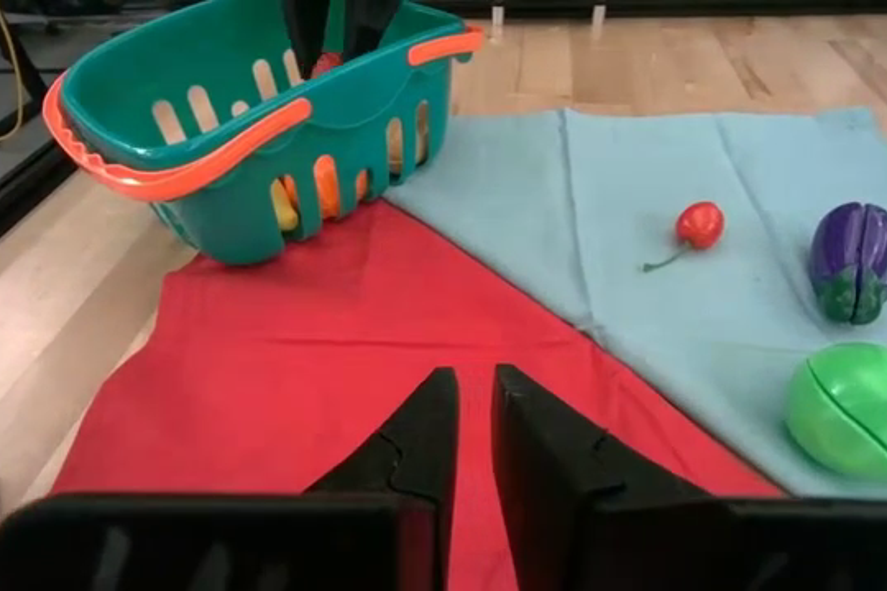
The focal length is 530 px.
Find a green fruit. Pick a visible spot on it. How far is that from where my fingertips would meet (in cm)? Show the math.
Where the fingertips would meet: at (476, 394), depth: about 11.0 cm
Green fruit: at (866, 396), depth: about 18.3 cm
Ahead = object depth - fingertip depth = 18.3 - 11.0 = 7.3 cm
Right of the fingertips: about 14.3 cm
Down from the fingertips: about 1.4 cm
Distance = sqrt(ahead^2 + right^2 + down^2) = sqrt(7.3^2 + 14.3^2 + 1.4^2) = 16.1 cm
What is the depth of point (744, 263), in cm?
28.7
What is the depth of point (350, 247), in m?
0.315
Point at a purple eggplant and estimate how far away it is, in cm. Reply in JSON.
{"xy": [854, 240], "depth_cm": 25.6}
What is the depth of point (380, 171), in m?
0.324
